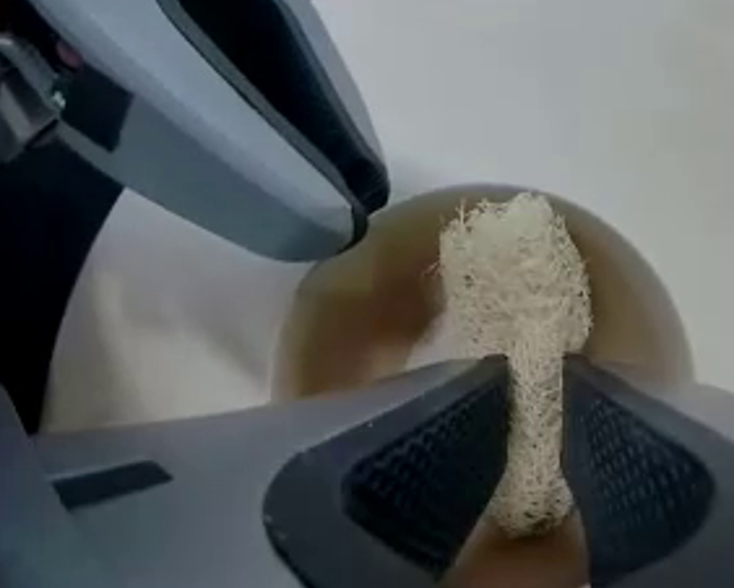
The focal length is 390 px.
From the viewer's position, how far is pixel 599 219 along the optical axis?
14.4 cm

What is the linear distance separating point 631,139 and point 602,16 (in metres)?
0.10

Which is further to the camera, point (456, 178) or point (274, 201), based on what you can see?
point (456, 178)

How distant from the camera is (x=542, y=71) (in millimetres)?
173

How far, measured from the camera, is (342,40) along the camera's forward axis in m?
0.24

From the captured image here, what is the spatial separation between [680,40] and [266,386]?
29.2 centimetres

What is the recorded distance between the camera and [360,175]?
124 millimetres

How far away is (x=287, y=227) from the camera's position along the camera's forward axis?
0.326 ft

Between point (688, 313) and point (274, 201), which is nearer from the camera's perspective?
point (274, 201)

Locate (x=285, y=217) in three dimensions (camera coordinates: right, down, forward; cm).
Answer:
(-1.9, -1.7, 9.6)

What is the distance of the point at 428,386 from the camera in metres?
0.10

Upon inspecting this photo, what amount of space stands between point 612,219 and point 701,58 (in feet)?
0.42

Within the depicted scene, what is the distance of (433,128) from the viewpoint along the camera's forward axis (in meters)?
0.19

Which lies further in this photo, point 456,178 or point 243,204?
point 456,178

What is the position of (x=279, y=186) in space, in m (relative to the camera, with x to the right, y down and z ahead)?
(-0.020, -0.023, 0.089)

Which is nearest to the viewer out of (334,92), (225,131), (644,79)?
(225,131)

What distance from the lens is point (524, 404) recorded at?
11.3 centimetres

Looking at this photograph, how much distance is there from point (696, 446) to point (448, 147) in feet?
0.54

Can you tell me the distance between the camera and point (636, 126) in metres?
0.14

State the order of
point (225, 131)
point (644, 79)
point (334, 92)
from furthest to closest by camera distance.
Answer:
point (644, 79), point (334, 92), point (225, 131)

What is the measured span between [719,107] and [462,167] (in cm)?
14.5

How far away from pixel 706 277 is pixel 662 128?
8.0 centimetres

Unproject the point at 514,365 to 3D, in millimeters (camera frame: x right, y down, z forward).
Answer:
(41, 22, 113)
